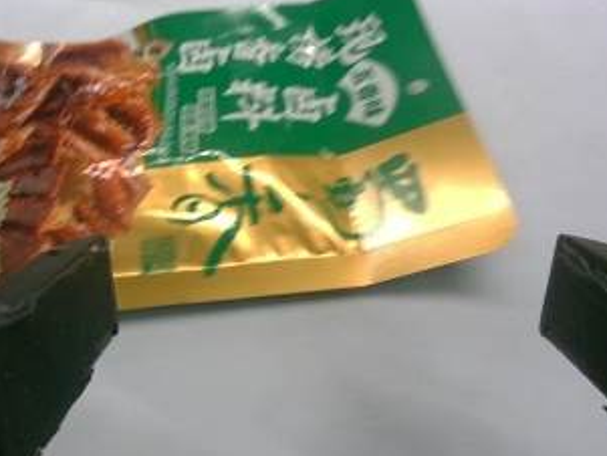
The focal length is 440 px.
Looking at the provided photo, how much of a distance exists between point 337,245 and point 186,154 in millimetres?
75

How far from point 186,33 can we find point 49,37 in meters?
0.10

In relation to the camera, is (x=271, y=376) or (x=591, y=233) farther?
(x=591, y=233)

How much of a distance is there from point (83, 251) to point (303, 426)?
101 millimetres

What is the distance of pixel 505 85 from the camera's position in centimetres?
22.5

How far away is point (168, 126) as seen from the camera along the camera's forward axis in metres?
0.19

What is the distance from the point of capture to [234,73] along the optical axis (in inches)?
8.24

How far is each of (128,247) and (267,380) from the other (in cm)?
7.3

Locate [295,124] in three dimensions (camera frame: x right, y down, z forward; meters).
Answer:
(-0.004, -0.046, 0.195)

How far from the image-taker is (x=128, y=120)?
0.20m

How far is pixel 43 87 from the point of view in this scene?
0.687 feet

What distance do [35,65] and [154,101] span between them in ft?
0.25

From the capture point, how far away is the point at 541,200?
19.3cm

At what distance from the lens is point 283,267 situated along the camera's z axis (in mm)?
167

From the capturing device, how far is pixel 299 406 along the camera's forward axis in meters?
0.15

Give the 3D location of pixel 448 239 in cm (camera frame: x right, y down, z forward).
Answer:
(5.1, 0.4, 15.6)

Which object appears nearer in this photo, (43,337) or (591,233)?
(43,337)

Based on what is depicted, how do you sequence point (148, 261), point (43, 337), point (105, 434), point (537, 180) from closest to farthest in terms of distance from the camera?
point (43, 337), point (105, 434), point (148, 261), point (537, 180)

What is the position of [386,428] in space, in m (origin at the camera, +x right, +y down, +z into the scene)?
(0.027, 0.067, 0.147)

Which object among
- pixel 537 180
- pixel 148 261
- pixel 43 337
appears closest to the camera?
pixel 43 337

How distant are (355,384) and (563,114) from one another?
167 mm

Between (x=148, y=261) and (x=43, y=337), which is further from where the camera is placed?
(x=148, y=261)

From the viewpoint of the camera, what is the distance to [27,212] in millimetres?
173
